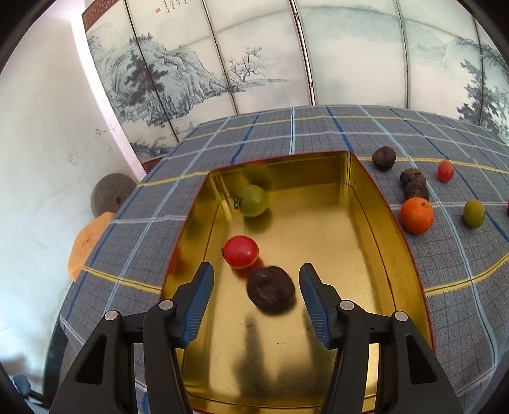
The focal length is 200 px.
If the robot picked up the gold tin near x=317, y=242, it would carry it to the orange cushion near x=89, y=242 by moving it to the left in the frame.
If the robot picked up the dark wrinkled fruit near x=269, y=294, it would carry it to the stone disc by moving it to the left in the frame.
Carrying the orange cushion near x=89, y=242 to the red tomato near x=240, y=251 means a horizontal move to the right in the frame.
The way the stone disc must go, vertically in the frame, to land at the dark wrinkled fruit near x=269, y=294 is down.
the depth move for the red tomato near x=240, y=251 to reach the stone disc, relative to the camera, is farther
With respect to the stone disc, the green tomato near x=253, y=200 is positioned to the right in the frame.
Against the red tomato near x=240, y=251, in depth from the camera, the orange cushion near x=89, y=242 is farther.
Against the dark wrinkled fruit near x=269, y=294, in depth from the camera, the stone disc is farther.
